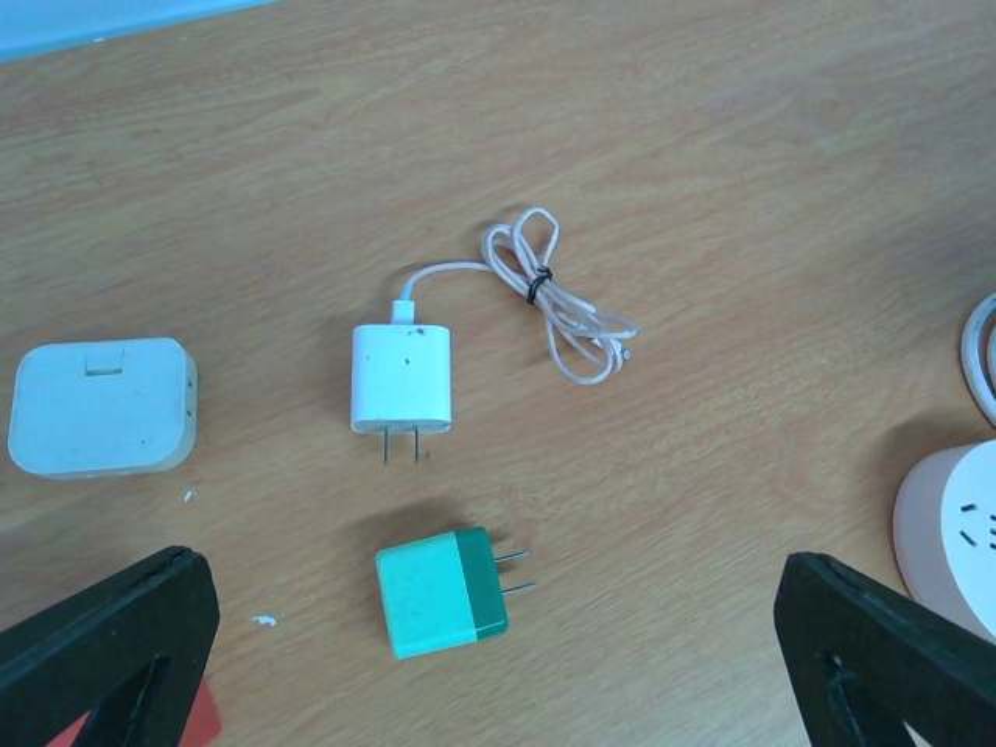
Prompt: gripper to the plug near 399,357: go left or go right?
Response: left

Prompt: Is the white adapter near 101,408 sitting left or right of the fingertips?
Response: left

Prompt: Is the white adapter near 101,408 beyond where the jaws end up after a 0.28 m advance along their pointing direction?
Response: no

Prompt: In the direction the gripper is pointing, how far off is the plug near 399,357? Roughly is fine.
Response: approximately 0.16 m

